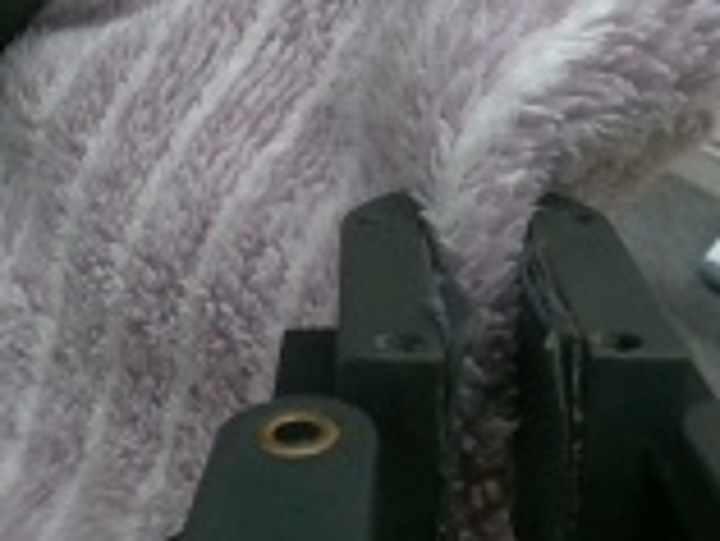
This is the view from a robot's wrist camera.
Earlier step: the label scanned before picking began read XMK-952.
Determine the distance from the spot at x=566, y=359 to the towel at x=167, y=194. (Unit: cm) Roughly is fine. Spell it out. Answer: seven centimetres
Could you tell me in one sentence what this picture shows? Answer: A dark two-fingered gripper is seen up close with a fold of fluffy, ribbed pale pinkish fabric between its fingers.
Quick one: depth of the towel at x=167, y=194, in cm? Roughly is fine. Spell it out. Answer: thirteen centimetres
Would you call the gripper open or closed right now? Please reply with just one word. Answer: Open
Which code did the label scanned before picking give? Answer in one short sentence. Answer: The scanned label read XMK-952.
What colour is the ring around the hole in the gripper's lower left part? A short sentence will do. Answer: The ring is a brassy gold colour.
